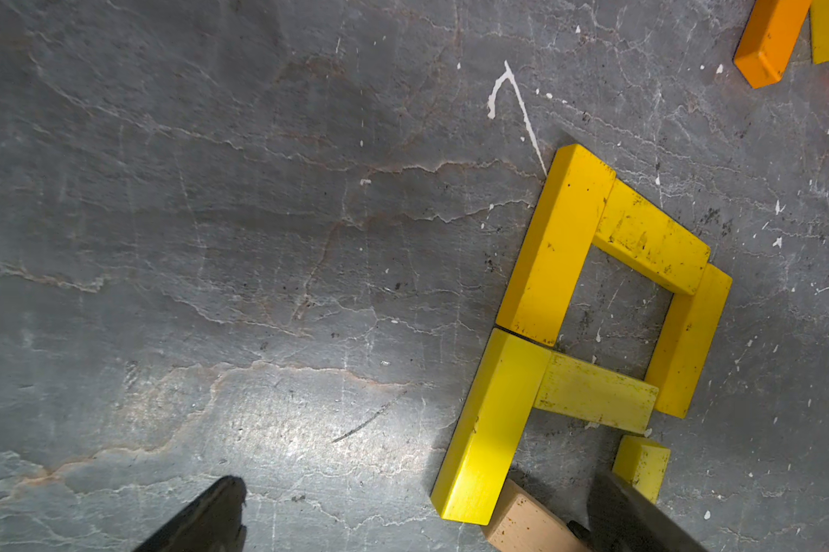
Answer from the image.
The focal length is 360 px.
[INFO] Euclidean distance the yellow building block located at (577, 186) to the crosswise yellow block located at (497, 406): 10.7 cm.
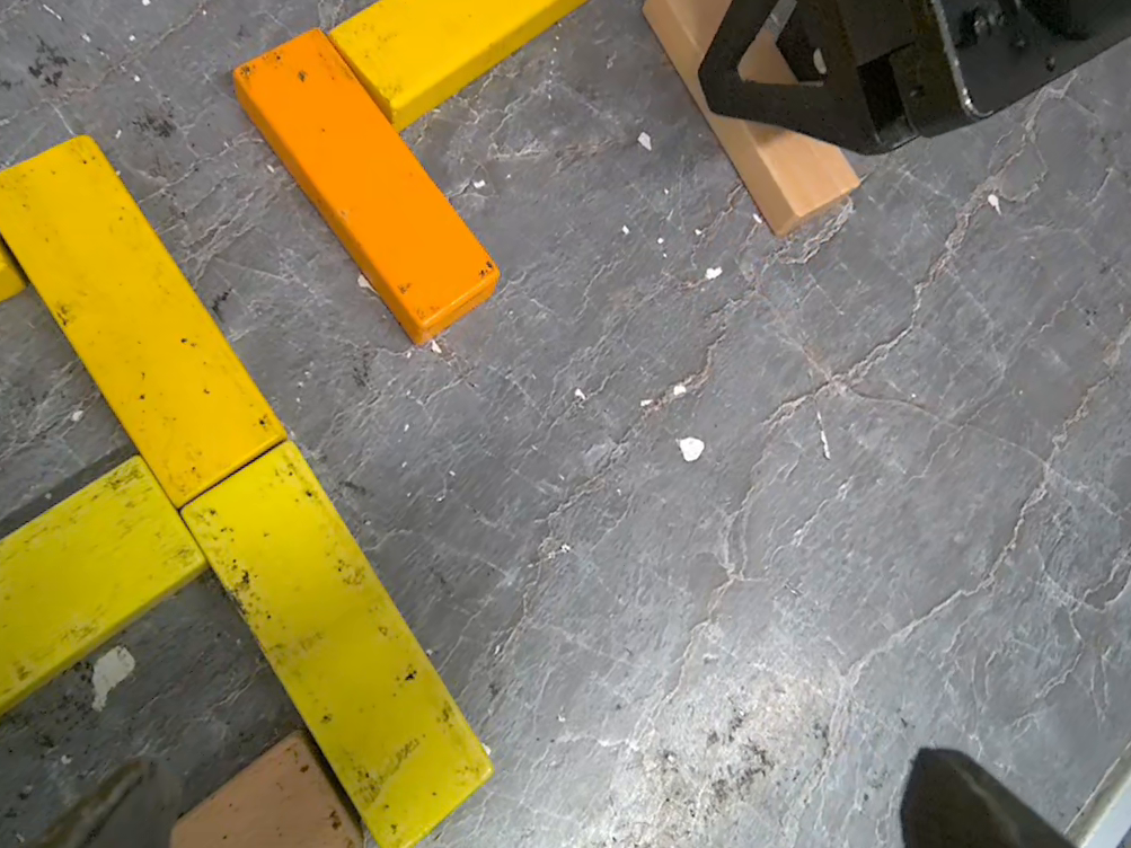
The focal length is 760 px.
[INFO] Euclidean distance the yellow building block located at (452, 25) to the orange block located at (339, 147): 5.2 cm.
